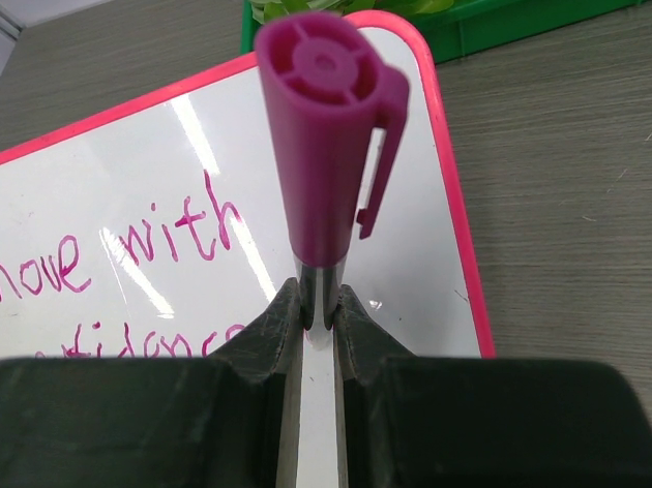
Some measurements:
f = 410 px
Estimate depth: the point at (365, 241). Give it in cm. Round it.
About 17 cm.

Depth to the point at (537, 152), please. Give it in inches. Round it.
About 11 in.

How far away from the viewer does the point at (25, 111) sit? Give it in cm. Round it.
About 59 cm.

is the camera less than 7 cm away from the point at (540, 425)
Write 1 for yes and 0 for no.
1

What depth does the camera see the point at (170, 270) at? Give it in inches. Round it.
About 8 in.

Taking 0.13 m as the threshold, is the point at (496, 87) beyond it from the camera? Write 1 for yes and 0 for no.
1

